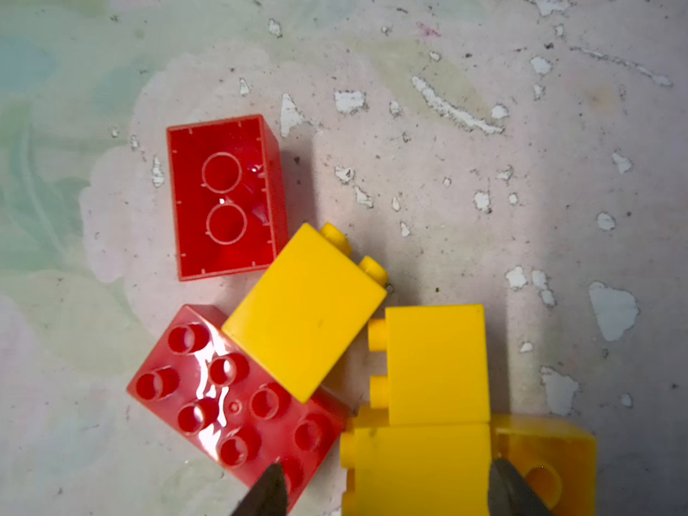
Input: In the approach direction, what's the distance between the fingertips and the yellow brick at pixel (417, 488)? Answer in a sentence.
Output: The forward distance from the fingertips along the gripper's axis to the yellow brick at pixel (417, 488) is 0.006 m.
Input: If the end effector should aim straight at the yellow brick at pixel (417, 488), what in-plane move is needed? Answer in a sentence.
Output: Aligning the claw with the yellow brick at pixel (417, 488) in the end effector's frame takes 0.011 m right and 0.013 m down.
